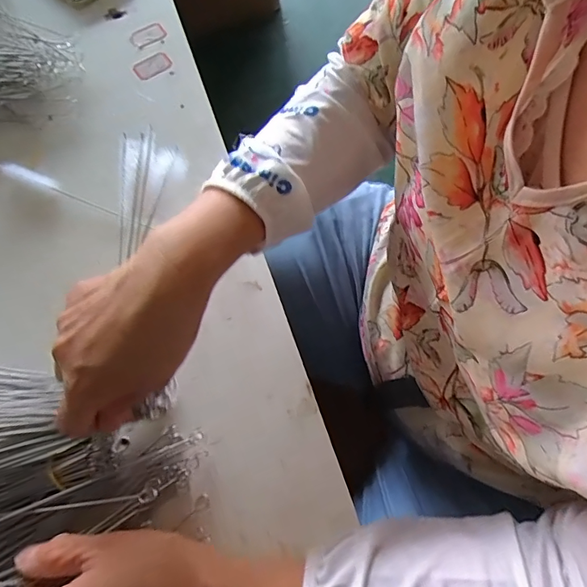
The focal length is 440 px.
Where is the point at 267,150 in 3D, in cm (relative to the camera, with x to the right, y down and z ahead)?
(-1.6, -9.2, 28.1)

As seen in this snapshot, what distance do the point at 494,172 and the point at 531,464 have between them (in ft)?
0.483

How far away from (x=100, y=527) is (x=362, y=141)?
31.0 centimetres

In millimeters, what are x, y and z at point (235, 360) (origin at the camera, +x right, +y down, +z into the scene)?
(-45, 52, 357)

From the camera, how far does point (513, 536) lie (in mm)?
269

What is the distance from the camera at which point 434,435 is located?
0.368 meters

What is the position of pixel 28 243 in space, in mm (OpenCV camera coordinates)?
(-224, -43, 389)

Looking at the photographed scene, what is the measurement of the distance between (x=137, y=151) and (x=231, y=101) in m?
1.247

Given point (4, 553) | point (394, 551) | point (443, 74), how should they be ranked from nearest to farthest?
point (443, 74)
point (394, 551)
point (4, 553)

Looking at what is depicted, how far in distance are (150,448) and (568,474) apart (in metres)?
0.267

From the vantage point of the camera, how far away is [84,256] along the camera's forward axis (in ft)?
1.246

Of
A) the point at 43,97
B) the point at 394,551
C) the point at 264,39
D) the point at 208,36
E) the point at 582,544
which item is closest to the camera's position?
the point at 582,544

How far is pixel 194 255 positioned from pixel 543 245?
17.8 cm

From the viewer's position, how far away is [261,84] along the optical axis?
147.4 cm

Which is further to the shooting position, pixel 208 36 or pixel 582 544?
pixel 208 36

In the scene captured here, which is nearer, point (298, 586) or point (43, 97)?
point (298, 586)

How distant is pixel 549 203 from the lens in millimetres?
186

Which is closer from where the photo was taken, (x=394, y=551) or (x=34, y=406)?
(x=394, y=551)

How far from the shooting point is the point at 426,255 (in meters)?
0.270

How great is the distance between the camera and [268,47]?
141.5 cm

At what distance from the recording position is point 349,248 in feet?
1.544

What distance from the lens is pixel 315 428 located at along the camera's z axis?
13.46 inches

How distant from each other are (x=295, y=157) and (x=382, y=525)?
9.51 inches
